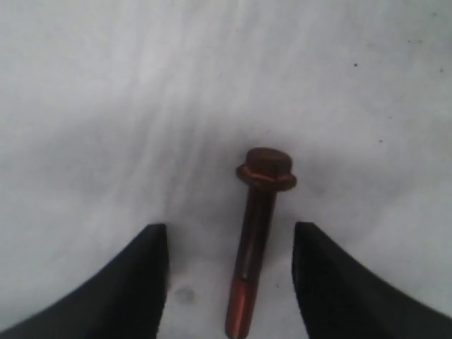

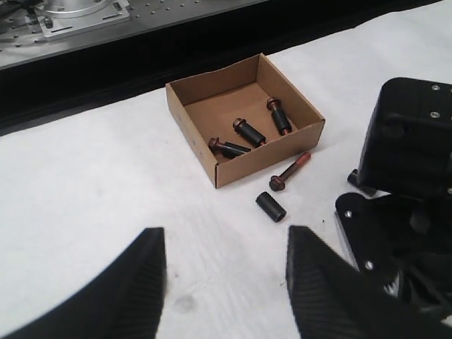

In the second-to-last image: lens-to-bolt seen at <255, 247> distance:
126 mm
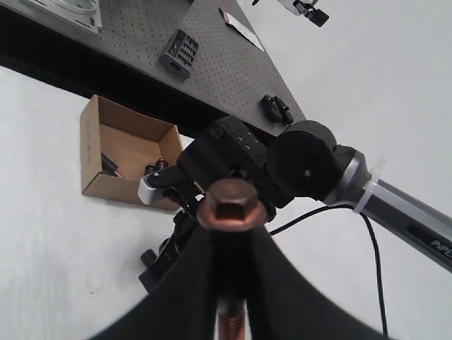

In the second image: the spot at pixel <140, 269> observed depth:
90 mm
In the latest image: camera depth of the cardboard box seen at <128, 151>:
560 mm
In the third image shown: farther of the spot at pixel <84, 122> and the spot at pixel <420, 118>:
the spot at pixel <420, 118>
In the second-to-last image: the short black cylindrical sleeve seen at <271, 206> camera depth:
410 mm
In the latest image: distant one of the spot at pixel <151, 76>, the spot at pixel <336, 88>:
the spot at pixel <336, 88>
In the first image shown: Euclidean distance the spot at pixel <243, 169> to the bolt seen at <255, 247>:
30 mm
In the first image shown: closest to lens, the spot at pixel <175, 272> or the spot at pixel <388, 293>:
the spot at pixel <388, 293>
